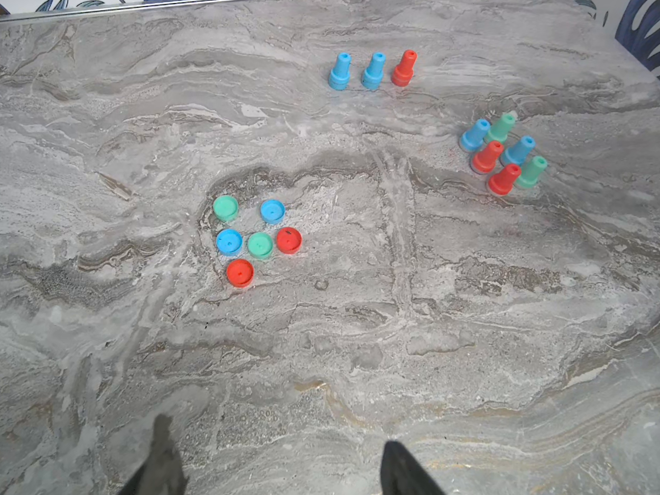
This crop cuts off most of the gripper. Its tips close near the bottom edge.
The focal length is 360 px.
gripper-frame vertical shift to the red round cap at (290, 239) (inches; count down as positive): 2.4
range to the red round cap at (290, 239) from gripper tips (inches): 11.3
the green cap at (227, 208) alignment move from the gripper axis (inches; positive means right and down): [-2.2, 1.4]
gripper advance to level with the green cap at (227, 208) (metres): 0.298
